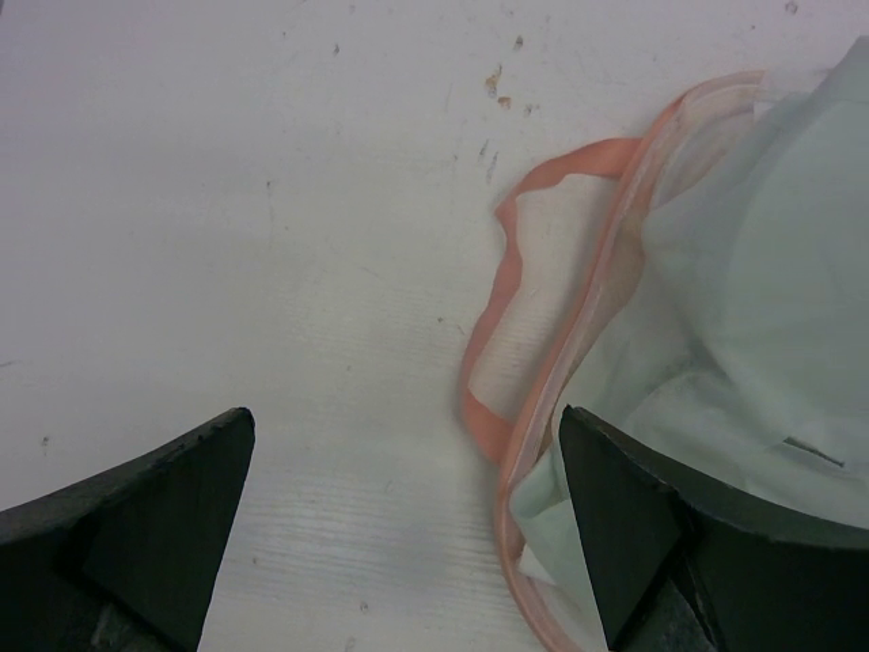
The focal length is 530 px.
How far is it, along the gripper's heading, from the fingertips to the bag located at (710,333) (mm)?
~52 mm

How far is it, along the gripper's heading, from the fingertips to the pink strap located at (607,156) (mm)?
~188 mm

Could you tell me how far to the left or right the pink strap located at (607,156) is from the fingers (mm)?
right by 102 mm

How far do the fingertips need to slide left or right to match up with the bag located at (710,333) (mm)?
right by 111 mm

